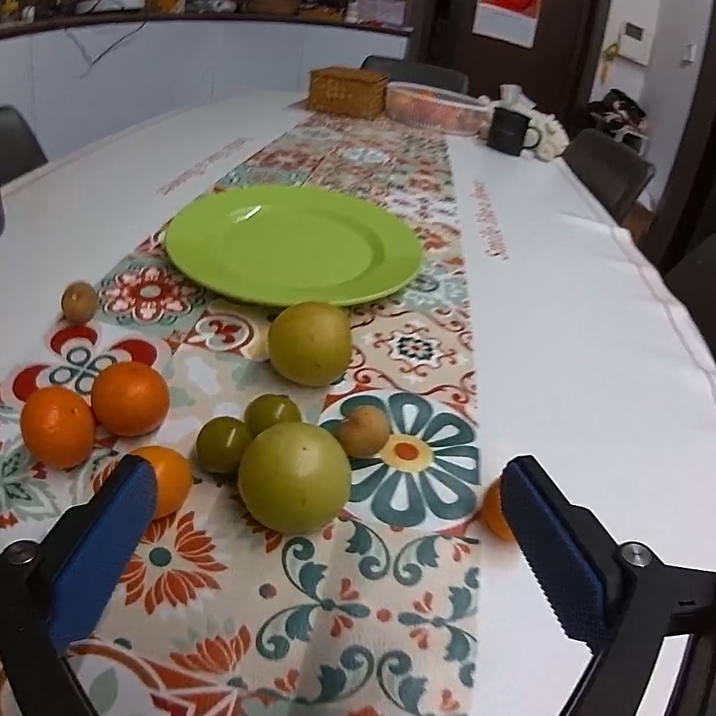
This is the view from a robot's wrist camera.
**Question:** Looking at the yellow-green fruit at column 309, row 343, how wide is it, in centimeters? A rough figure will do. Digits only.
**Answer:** 5

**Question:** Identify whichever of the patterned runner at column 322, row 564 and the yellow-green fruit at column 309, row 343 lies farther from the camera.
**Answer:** yellow-green fruit

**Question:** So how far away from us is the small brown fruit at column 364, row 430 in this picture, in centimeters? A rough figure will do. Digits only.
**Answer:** 22

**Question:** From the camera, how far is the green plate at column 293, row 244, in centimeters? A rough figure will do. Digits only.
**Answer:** 39

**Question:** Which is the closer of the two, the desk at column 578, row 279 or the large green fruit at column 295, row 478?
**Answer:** large green fruit

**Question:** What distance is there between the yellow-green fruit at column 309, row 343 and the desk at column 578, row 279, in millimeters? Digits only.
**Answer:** 347

